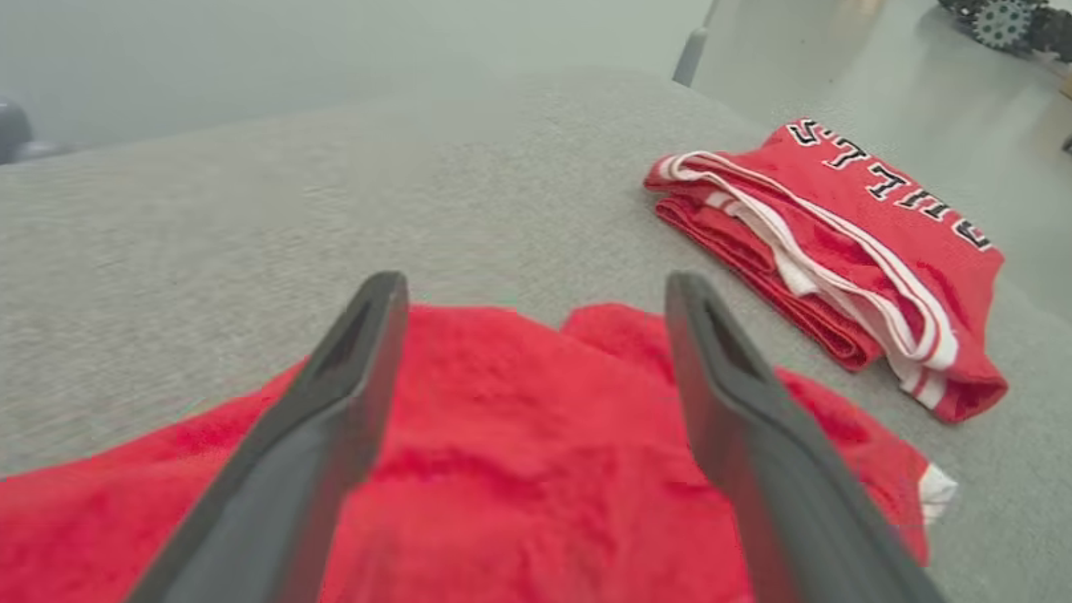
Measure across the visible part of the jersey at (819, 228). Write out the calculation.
Actual size ≈ 16.1 cm
Endpoints: (715, 151), (986, 353)
Size in the image = √((986 - 715)² + (353 - 151)²) = 338 px
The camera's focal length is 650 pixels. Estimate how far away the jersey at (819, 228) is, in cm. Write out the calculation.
Distance from the camera = focal length × actual size / size in the image = 650 × 16.1 / 338 = 31.0 cm
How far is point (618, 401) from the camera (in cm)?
18.9
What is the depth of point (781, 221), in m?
0.33
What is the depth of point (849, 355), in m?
0.30
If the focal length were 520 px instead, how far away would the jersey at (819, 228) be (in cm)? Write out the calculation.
Distance from the camera = focal length × actual size / size in the image = 520 × 16.1 / 338 = 24.8 cm
